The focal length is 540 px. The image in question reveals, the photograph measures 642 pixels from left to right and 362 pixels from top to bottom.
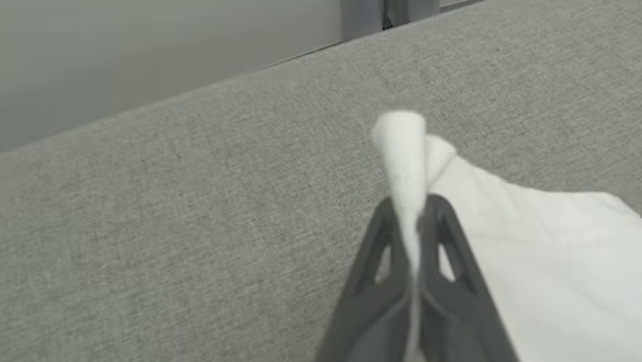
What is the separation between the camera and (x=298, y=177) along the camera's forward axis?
0.682 ft

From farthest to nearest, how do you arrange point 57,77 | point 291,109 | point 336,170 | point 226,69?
point 226,69, point 57,77, point 291,109, point 336,170

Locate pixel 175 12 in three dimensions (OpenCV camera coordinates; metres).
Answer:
(-0.123, -0.146, 0.494)

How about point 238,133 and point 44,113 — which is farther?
point 44,113

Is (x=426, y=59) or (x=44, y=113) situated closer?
(x=426, y=59)

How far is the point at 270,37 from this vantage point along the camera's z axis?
554 mm

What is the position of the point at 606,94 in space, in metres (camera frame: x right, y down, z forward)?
(0.121, -0.037, 0.210)

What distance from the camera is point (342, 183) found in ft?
0.667

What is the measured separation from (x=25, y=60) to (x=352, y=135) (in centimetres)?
37.4

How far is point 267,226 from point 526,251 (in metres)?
0.090

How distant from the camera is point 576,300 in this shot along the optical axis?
0.489 feet

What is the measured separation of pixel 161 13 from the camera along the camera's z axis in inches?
19.27

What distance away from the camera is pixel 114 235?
207mm

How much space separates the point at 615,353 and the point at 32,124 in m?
0.535

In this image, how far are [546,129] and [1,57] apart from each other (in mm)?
441

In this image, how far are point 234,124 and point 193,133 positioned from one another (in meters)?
0.017

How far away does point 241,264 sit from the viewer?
7.52 inches

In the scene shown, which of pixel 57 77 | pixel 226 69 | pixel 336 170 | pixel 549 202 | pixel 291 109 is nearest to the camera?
pixel 549 202

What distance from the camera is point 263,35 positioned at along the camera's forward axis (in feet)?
1.799

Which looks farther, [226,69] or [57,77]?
[226,69]

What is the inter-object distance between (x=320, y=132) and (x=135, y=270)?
0.083 meters

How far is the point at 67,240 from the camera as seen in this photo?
209 millimetres

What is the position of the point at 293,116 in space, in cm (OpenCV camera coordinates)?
(-1.1, -2.7, 22.8)
